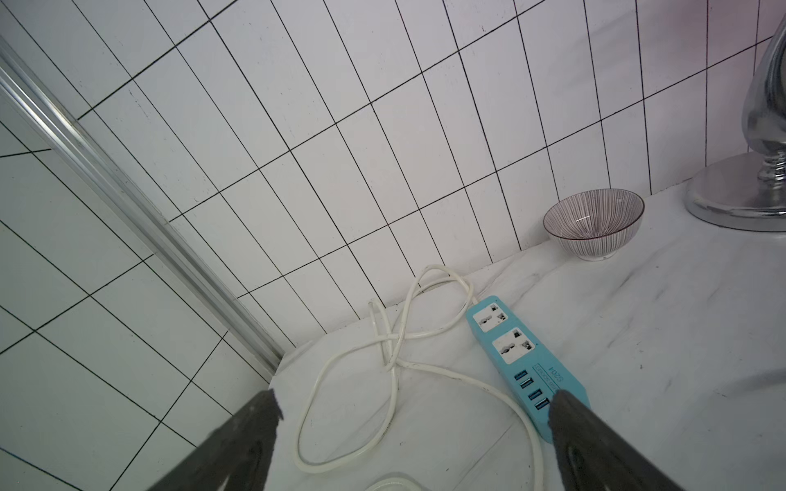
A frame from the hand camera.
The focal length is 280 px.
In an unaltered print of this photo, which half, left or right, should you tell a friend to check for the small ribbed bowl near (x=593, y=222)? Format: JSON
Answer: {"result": "right"}
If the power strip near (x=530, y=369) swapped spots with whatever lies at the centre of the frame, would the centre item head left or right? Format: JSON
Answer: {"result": "right"}
